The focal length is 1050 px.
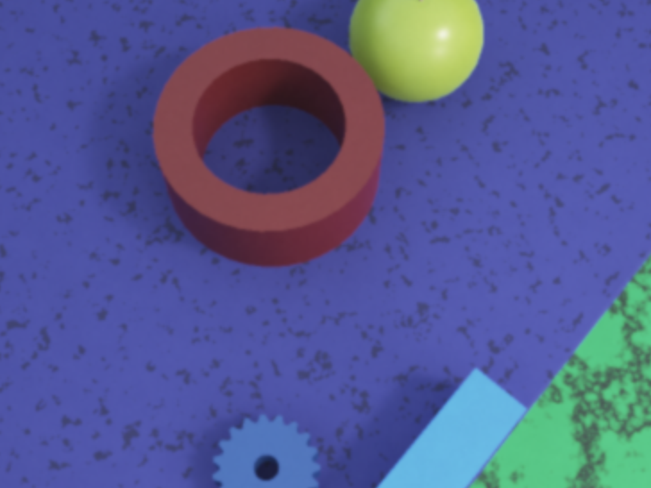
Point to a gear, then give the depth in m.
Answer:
(258, 451), 0.487 m

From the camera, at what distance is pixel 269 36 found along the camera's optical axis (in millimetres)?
534

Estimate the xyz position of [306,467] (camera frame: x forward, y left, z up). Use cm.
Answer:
(48.4, 0.9, -10.2)

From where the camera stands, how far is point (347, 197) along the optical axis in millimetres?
500

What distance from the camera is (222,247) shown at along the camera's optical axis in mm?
527

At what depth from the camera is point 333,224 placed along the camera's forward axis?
1.677 ft

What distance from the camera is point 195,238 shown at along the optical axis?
54.3 centimetres

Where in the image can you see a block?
(446,458)

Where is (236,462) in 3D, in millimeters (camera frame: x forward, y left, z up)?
(485, 41, -100)

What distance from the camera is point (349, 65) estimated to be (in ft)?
1.732

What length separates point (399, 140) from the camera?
566 millimetres

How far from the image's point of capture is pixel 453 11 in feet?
1.719
